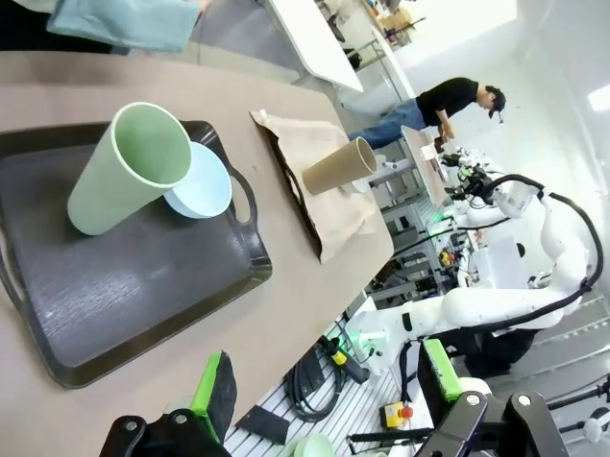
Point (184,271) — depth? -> Looks like 456 mm.
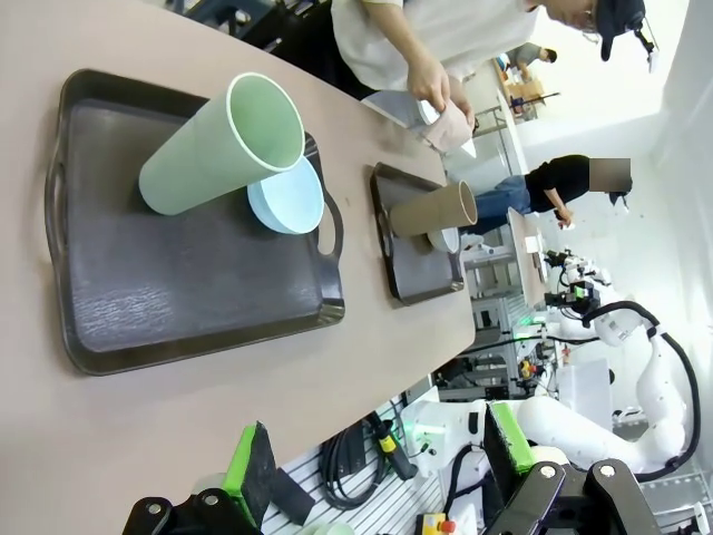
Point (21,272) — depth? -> Looks like 247 mm.
